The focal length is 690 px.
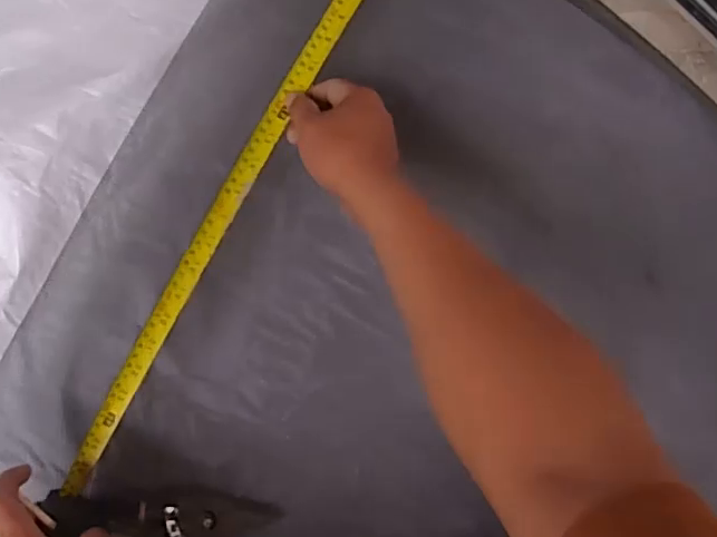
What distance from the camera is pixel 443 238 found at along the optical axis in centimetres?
42.5

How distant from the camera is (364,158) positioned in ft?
1.571

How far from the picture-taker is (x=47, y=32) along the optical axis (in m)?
0.570

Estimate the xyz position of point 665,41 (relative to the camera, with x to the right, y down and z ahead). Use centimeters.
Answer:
(36.2, -25.8, 70.3)

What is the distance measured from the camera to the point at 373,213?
465 millimetres

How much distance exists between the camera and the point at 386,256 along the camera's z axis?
0.455m

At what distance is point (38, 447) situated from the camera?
0.601 metres

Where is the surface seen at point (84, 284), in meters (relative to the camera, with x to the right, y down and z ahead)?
(-0.248, 0.014, 0.587)

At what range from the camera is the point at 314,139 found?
50.6cm

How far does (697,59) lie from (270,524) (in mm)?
700

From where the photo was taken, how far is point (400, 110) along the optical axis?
646mm

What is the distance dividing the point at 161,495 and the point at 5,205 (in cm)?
31.0

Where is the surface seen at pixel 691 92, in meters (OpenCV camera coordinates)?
(0.391, -0.201, 0.708)

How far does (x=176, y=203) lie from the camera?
1.952 ft
